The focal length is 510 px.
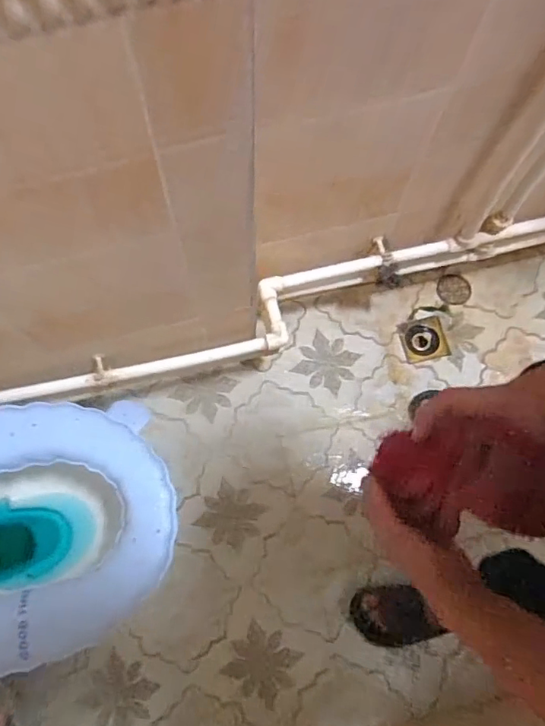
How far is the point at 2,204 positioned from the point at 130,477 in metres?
0.422

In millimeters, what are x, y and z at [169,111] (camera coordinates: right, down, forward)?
(-102, -236, 488)

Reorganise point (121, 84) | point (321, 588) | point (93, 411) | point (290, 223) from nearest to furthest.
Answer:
point (121, 84)
point (93, 411)
point (290, 223)
point (321, 588)

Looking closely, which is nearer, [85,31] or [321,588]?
[85,31]

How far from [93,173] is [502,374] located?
1011mm

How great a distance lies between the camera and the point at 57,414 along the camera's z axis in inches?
30.00

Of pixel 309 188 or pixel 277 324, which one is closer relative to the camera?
pixel 309 188

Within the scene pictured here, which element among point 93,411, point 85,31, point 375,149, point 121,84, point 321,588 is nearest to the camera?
point 85,31

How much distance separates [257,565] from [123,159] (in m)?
0.854

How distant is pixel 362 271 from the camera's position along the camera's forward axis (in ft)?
3.549

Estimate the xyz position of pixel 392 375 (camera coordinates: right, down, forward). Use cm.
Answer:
(26.5, 3.6, 123.4)

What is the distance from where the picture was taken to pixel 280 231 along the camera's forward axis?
95.6 centimetres

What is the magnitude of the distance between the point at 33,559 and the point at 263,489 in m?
0.488

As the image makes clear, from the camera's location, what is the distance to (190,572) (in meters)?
1.049

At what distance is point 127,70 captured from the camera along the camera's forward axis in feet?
1.409

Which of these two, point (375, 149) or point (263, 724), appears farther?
point (263, 724)

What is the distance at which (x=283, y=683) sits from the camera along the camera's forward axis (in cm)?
99.0

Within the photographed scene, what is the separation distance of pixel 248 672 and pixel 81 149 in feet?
3.203

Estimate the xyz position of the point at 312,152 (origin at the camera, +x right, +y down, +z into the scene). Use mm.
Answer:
(52, -315, 804)

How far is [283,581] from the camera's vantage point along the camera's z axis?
1.069 metres

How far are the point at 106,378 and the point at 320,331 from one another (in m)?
0.522

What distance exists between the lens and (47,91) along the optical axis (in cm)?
42.6

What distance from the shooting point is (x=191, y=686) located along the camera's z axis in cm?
99.1
